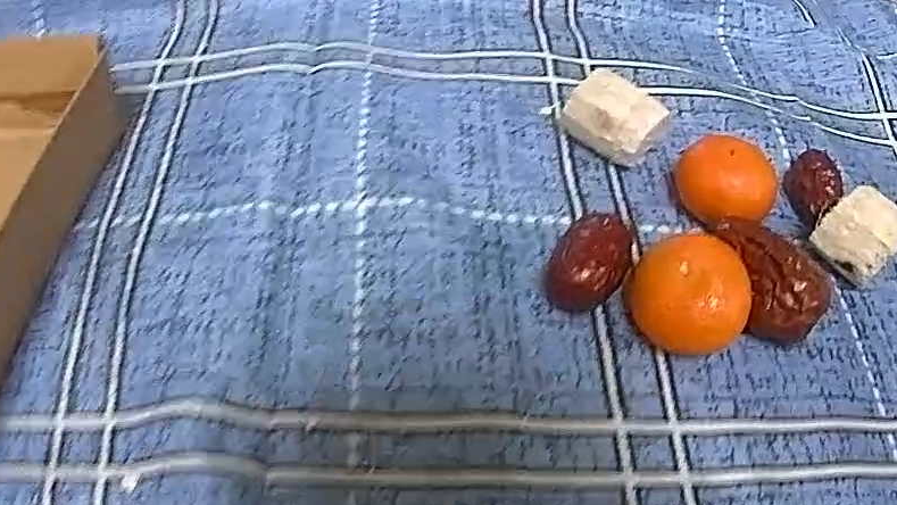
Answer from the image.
Which side of the photo is the tangerine located at [689, 286] on, right or left?
=> right
After a quarter turn to the right, which edge would the dark red date located at [595, 255] be closer to, the top or bottom?
=> bottom
